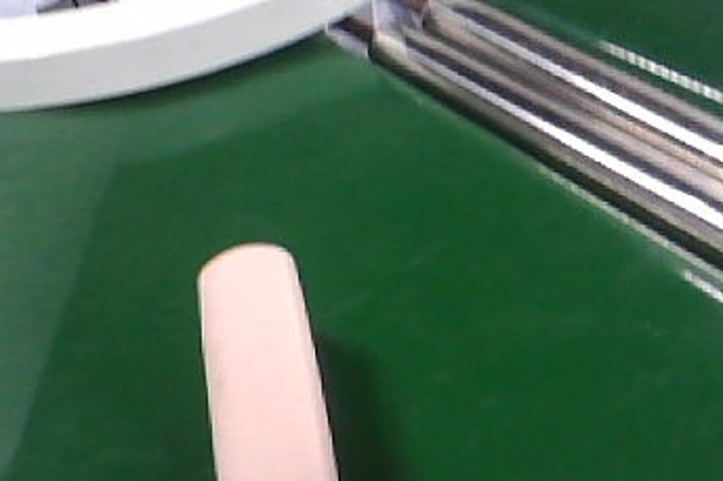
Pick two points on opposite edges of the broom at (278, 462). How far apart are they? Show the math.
Real size ≈ 3.9 cm
Opposite edges: (215, 471), (335, 455)
Size in pixels = √((335 - 215)² + (471 - 455)²) = 121 px
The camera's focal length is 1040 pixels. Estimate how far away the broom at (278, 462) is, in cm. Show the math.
Distance = focal length × real size / size in pixels = 1040 × 3.9 / 121 = 33.5 cm
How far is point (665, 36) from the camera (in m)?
0.581
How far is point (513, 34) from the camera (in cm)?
59.3
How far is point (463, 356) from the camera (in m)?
0.425
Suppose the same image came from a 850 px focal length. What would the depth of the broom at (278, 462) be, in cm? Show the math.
Distance = focal length × real size / size in pixels = 850 × 3.9 / 121 = 27.4 cm
